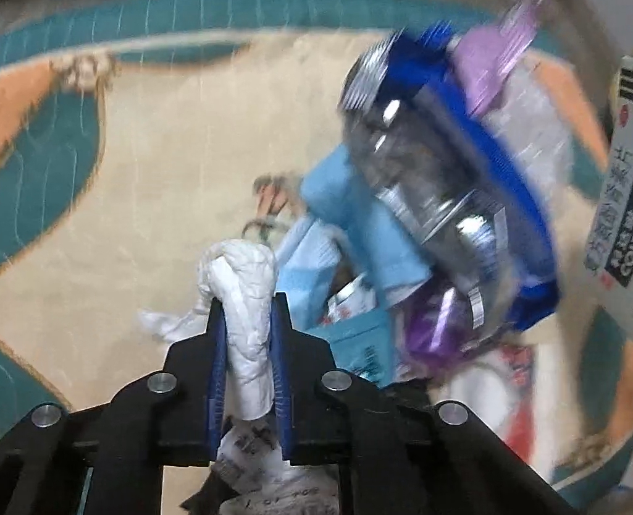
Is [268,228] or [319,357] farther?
[268,228]

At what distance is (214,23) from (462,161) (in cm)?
17.8

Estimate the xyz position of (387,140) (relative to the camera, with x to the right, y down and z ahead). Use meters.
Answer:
(0.029, -0.046, 0.146)

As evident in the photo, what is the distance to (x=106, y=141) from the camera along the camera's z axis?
186mm

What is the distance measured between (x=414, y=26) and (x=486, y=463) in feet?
0.890

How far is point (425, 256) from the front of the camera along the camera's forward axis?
16.6 cm

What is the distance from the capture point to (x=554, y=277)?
15.1 cm

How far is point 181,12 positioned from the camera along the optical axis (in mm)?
203

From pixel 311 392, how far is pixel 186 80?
0.643ft

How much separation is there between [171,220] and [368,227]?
10.1cm

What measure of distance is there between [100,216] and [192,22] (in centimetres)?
14.0

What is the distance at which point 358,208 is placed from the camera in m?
0.169

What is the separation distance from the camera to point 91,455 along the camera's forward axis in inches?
2.43

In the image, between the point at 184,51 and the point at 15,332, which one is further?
the point at 184,51

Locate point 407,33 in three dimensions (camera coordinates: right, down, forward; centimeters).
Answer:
(4.2, -9.1, 13.6)

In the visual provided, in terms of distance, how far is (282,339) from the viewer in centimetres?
9.8

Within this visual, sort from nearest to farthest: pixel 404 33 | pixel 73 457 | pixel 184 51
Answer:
pixel 73 457 → pixel 404 33 → pixel 184 51

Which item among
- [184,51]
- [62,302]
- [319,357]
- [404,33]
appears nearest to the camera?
[319,357]

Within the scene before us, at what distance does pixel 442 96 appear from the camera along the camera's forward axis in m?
0.132

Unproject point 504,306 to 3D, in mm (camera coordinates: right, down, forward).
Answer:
(83, 23, 152)

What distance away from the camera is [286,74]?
0.215m

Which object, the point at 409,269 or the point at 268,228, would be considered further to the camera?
the point at 268,228

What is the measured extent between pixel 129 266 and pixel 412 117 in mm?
151
